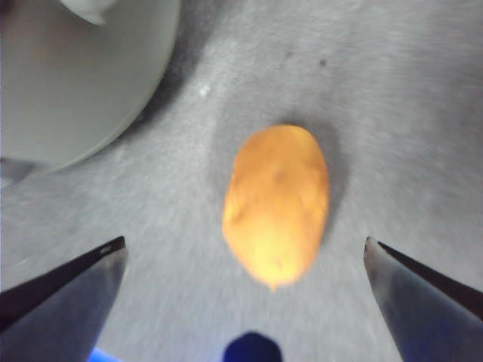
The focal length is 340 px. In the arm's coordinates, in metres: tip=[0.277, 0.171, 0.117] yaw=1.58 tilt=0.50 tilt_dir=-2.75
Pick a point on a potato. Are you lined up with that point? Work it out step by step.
Potato: at (276, 204)
Where the gripper would land: (265, 236)
Gap right in the picture ≈ 0.005 m
Gap up in the picture ≈ 0.018 m
Picture right, in the arm's axes = (cos(yaw), sin(yaw)) = (cos(1.58), sin(1.58)) = (-0.009, 1.000)
Picture up, in the arm's axes = (-sin(yaw), cos(yaw)) = (-1.000, -0.009)
Move = gap right × picture right + gap up × picture up = 0.005 × (-0.009, 1.000) + 0.018 × (-1.000, -0.009) = (-0.018, 0.005) m
Target = tip + move = (0.277, 0.171) + (-0.018, 0.005) = (0.259, 0.176) m
Distance to move = √((-0.018)² + 0.005²) = 0.019 m
Lined up (within 0.02 m)? 0.019 < 0.02, so yes
